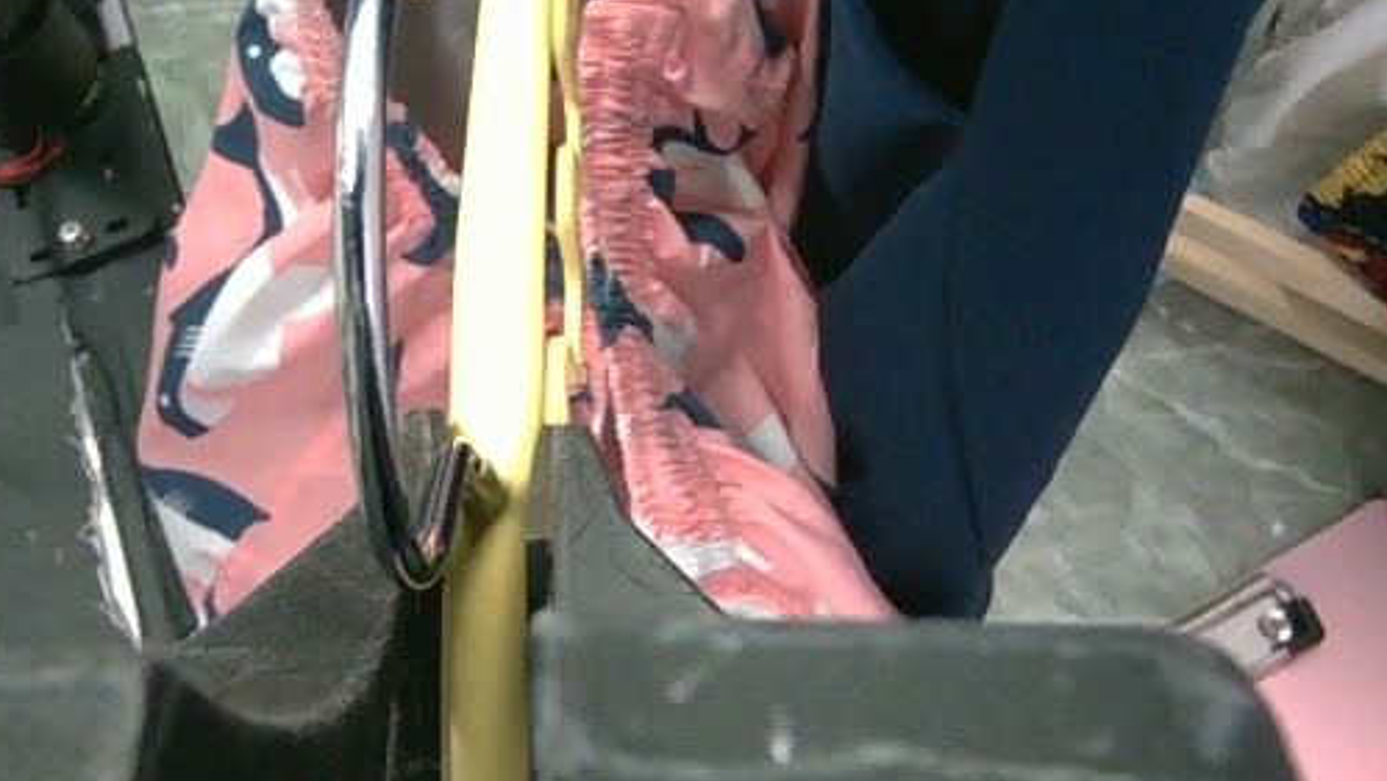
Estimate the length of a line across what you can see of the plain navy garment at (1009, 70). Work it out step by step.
True size ≈ 6.2 cm
Endpoints: (830, 2), (1202, 143)
Apparent size = √((1202 - 830)² + (143 - 2)²) = 398 px
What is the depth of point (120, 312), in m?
0.523
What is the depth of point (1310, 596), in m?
0.433
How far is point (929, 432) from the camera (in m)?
0.270
